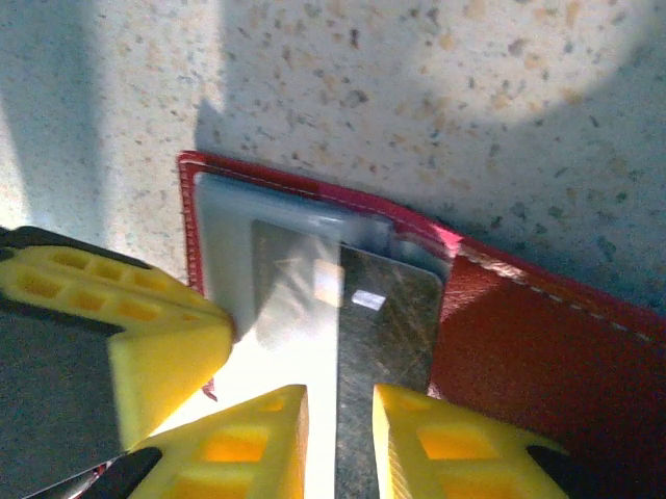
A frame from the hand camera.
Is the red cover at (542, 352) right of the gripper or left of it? Right.
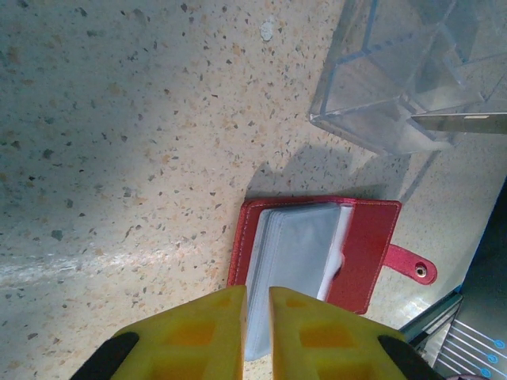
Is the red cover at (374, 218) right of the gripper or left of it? Right.
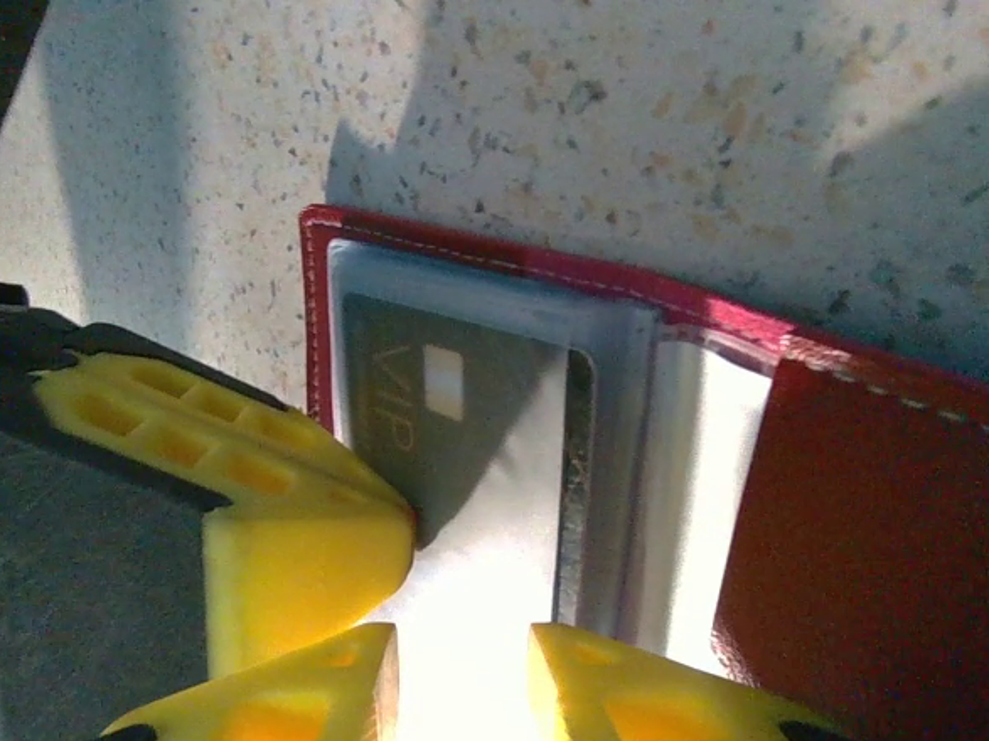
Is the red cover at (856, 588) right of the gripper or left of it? Right.
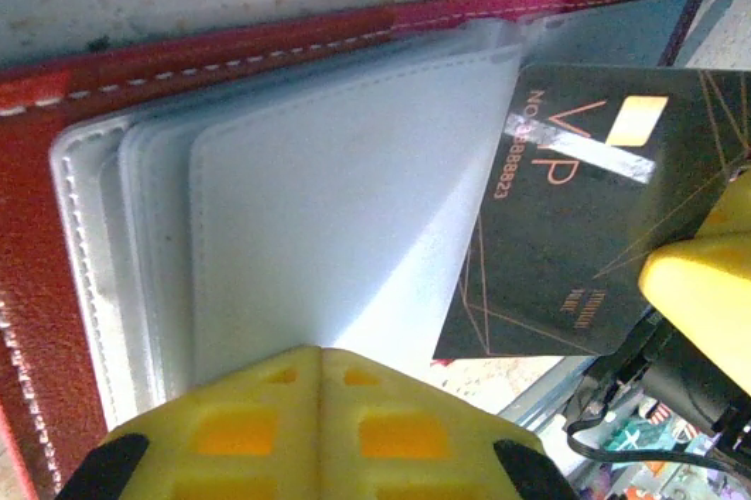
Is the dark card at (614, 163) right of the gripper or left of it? Right.
